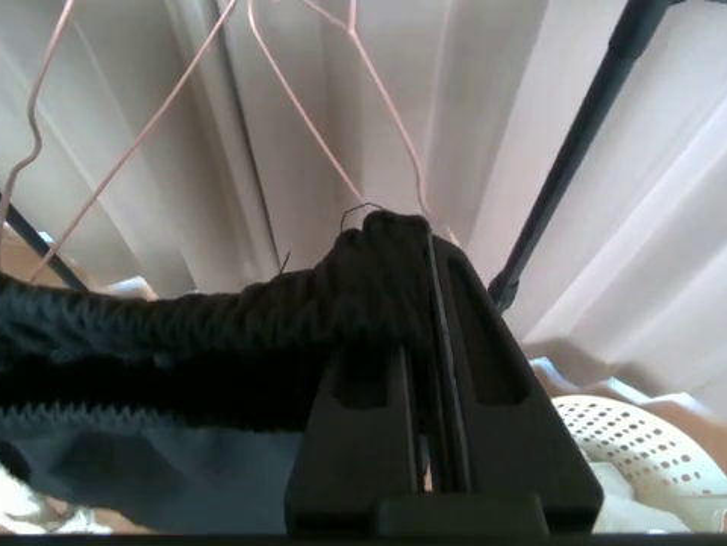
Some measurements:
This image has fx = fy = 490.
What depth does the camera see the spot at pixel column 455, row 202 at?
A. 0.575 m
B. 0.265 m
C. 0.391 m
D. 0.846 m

D

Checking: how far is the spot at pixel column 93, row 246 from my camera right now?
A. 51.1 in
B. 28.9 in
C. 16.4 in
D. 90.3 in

A

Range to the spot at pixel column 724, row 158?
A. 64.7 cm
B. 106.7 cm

A

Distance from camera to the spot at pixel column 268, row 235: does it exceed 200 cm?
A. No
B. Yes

A

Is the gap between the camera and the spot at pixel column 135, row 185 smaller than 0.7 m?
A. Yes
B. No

B

